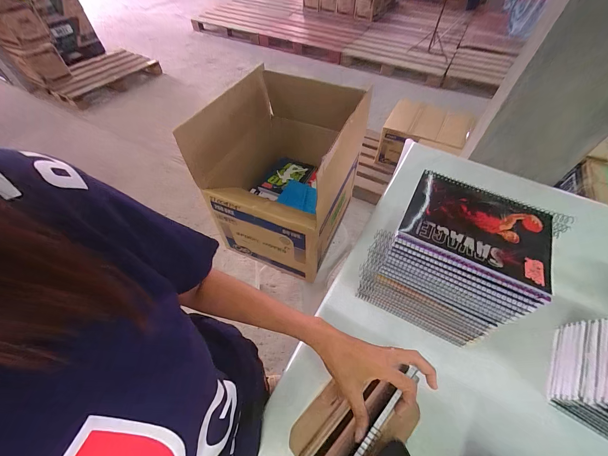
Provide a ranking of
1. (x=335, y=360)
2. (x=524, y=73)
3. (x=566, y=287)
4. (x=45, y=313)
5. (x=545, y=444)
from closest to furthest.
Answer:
(x=45, y=313) < (x=335, y=360) < (x=545, y=444) < (x=566, y=287) < (x=524, y=73)

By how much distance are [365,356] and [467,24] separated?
107.77 inches

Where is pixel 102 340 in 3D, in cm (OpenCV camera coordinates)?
(-13.6, 7.6, 17.5)

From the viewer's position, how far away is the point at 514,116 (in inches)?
28.77

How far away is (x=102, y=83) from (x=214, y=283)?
2454mm

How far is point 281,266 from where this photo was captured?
0.81 metres

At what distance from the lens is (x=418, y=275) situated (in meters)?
0.41

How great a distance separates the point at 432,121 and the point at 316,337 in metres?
1.51

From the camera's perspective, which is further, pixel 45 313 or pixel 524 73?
pixel 524 73

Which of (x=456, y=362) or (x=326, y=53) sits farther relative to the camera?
(x=326, y=53)

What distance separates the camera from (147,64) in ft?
6.86

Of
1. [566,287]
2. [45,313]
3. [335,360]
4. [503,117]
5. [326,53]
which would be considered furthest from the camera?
[326,53]

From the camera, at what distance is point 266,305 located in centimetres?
38.2

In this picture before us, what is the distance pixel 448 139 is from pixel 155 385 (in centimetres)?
163.0

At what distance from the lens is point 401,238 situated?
0.38m

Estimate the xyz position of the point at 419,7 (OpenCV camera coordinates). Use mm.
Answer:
(826, -1582, 1864)

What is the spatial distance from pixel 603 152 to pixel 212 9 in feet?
8.59

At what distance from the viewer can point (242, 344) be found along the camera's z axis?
0.44 metres

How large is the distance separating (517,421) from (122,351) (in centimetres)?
58.5

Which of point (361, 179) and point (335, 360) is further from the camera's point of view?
point (361, 179)

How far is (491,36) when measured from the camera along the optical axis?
204.3cm

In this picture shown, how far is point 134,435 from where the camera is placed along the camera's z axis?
19.1 centimetres

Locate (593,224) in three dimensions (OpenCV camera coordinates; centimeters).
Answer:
(71.3, -0.7, 63.9)
